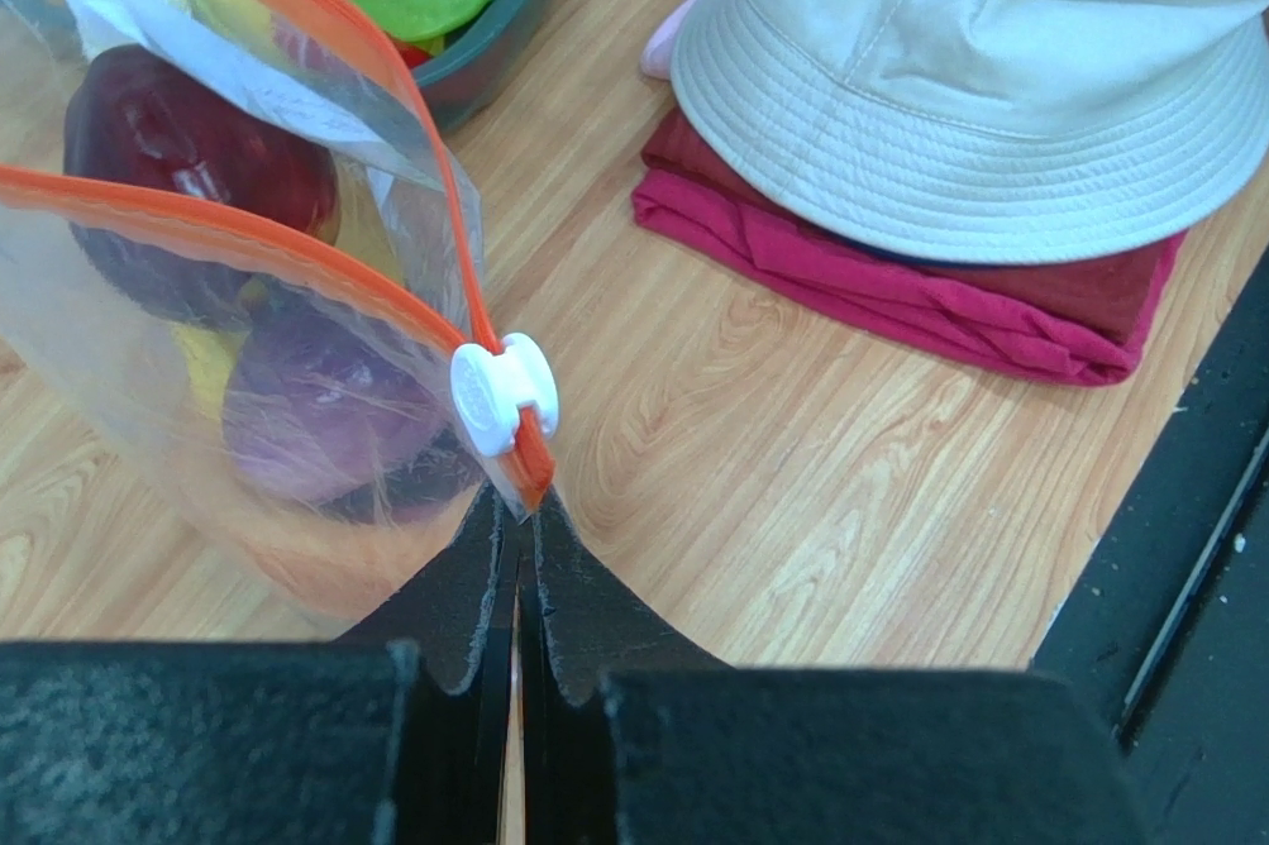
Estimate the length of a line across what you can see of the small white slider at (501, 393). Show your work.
Real size ≈ 1.4 cm
Opposite edges: (457, 408), (552, 376)
Size in pixels = √((552 − 457)² + (408 − 376)²) = 100 px
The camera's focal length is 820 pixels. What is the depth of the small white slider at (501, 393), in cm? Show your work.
Distance = focal length × real size / size in pixels = 820 × 1.4 / 100 = 11.5 cm
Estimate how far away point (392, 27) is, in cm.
38.0
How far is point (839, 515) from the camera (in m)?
0.343
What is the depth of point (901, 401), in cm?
35.8
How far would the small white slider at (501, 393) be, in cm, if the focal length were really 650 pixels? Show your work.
Distance = focal length × real size / size in pixels = 650 × 1.4 / 100 = 9.1 cm
